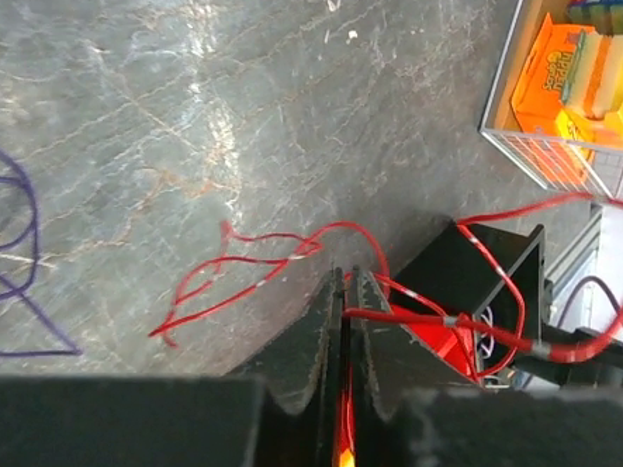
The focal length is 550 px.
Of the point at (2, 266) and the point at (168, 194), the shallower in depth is the point at (2, 266).
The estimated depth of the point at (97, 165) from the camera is 24 centimeters.
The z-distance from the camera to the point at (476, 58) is 44 centimeters.
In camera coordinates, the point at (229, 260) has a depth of 31 centimeters.
